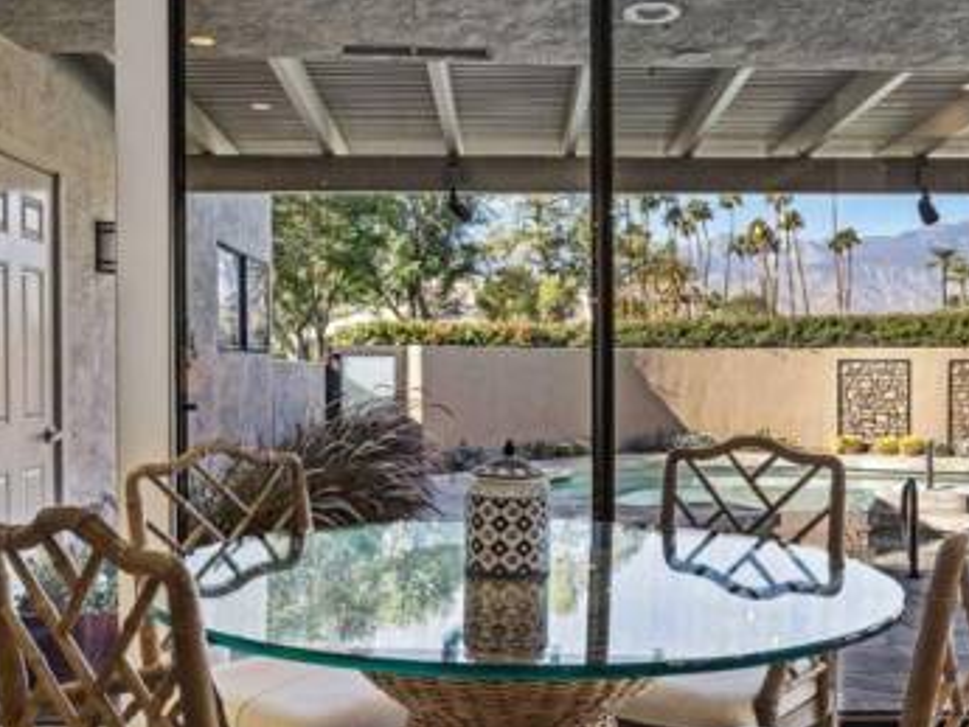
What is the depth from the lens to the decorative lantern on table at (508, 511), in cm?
211.5
